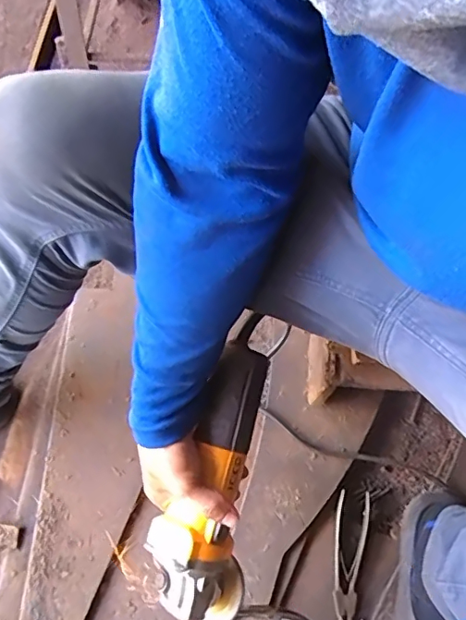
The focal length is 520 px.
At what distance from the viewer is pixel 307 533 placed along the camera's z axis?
0.64m

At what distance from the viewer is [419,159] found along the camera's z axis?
26.4 cm

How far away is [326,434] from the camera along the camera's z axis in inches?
27.02

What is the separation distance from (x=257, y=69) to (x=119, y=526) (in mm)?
558

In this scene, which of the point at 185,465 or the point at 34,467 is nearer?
the point at 185,465

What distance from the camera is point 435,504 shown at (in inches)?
24.45

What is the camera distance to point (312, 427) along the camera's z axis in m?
0.69

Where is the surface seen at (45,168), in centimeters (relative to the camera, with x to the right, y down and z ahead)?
(-14.0, -10.5, 39.0)

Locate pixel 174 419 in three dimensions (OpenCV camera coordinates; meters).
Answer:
(-0.053, 0.099, 0.460)

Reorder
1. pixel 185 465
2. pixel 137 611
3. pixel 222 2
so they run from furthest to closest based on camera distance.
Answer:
pixel 137 611 > pixel 185 465 > pixel 222 2

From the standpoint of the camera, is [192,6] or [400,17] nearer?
[400,17]

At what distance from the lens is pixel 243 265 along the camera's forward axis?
0.39m

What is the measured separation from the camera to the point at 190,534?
46.5 centimetres

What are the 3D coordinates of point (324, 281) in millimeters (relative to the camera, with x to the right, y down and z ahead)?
(76, -23, 428)

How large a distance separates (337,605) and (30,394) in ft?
1.63

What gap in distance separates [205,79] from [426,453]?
59.0 cm

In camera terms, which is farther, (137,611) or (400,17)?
(137,611)

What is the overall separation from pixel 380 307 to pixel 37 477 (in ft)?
1.68

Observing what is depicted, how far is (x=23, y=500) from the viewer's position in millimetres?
663

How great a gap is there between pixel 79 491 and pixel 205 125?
1.676 feet

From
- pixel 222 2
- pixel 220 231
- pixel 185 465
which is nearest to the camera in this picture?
pixel 222 2

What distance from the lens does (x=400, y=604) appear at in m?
0.57

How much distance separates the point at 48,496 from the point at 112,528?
0.298ft
